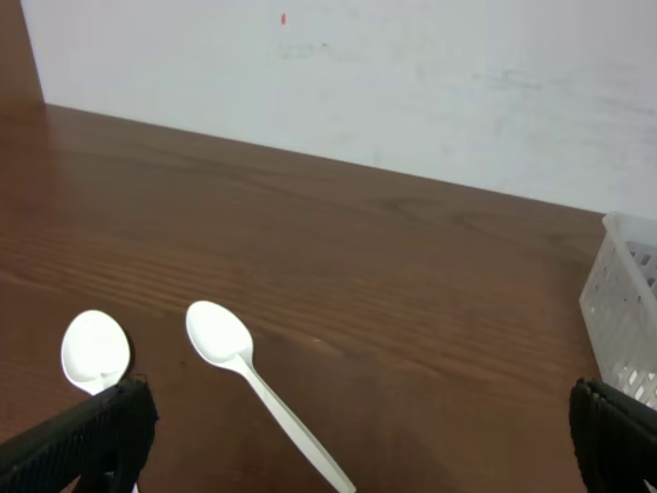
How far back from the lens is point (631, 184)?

Estimated at 53.6 centimetres.

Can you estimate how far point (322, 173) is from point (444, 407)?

roughly 35.7 centimetres

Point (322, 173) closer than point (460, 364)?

no

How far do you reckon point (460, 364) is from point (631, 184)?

It comes to 39.3 centimetres.

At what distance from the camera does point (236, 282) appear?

About 37.6 centimetres.

